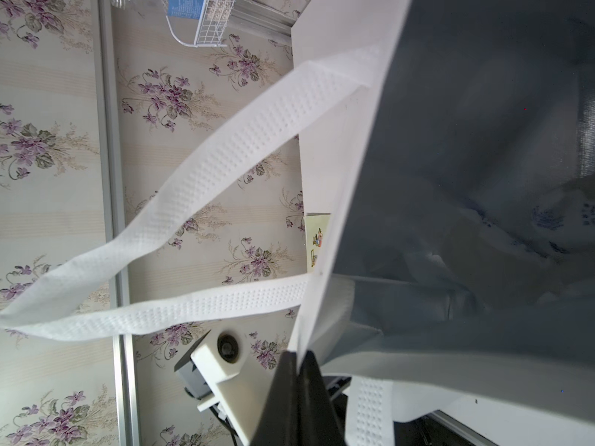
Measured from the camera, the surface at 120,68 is 47 cm away.
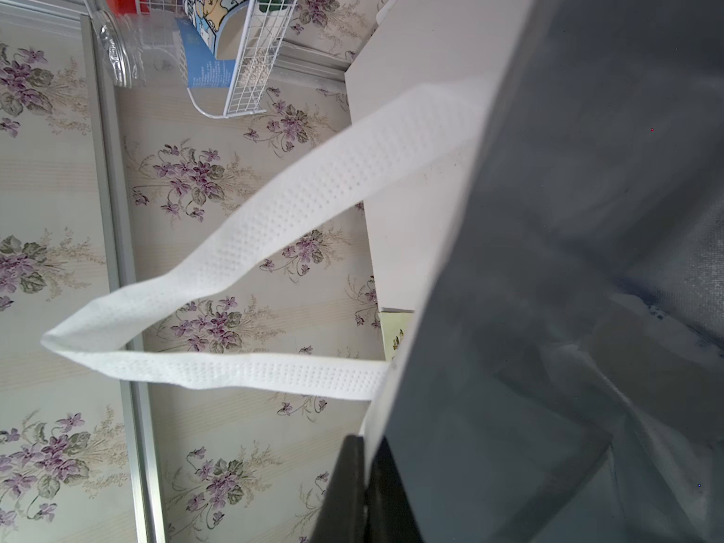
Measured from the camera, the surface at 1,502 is 36 cm away.
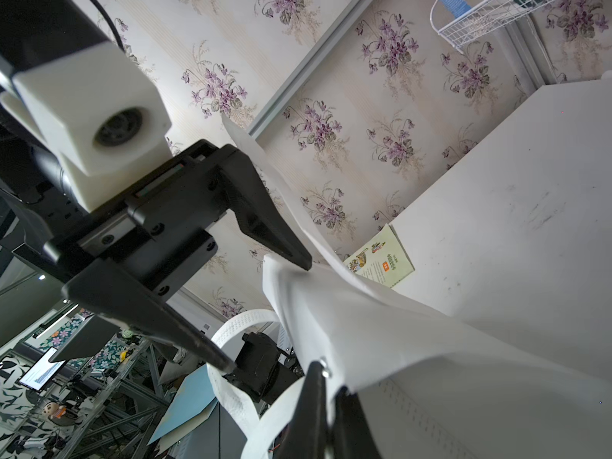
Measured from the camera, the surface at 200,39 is 57 cm away.
